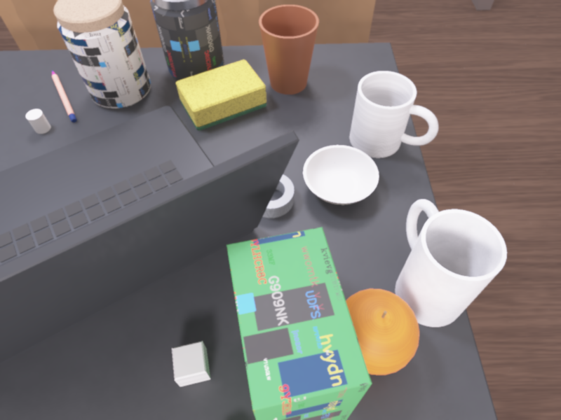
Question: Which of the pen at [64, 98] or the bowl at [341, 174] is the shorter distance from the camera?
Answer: In the comparison between the pen at [64, 98] and the bowl at [341, 174], the closer to the camera is the bowl.

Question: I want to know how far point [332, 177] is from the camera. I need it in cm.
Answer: Judging by eye, point [332, 177] is 51.0 cm from the camera.

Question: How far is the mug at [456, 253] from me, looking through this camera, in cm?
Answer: The mug at [456, 253] is at a depth of 40.4 cm.

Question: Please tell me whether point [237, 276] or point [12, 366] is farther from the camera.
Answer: Of point [237, 276] and point [12, 366], the more distant from the viewpoint is point [12, 366].

